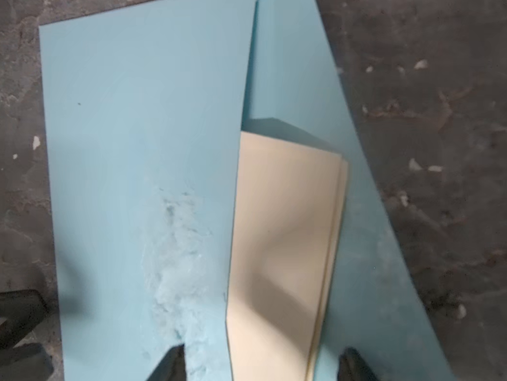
### If the wrist camera were rolled a half turn about its viewing axis before the shot, which side of the tan folded paper letter would the long light blue paper envelope appear on, right or left?
Right.

### If the photo were flipped horizontally, which side would the long light blue paper envelope be on, left or right?
Right.

